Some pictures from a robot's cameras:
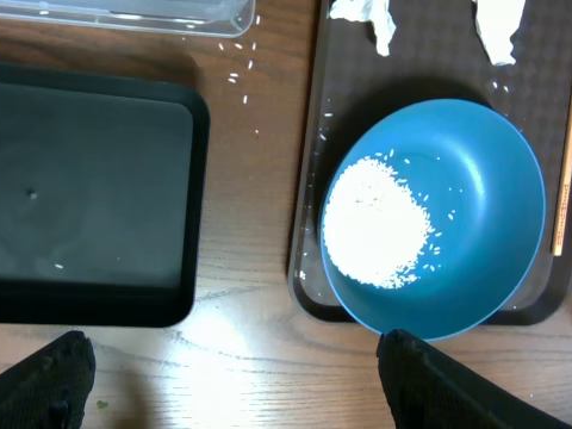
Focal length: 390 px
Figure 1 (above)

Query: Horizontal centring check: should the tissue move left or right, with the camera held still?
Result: left
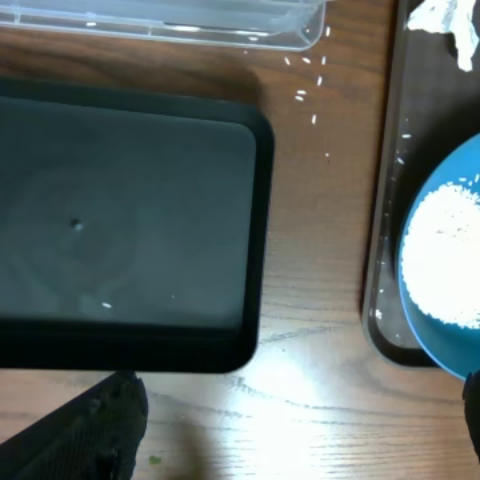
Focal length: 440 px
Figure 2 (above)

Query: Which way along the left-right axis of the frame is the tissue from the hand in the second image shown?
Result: right
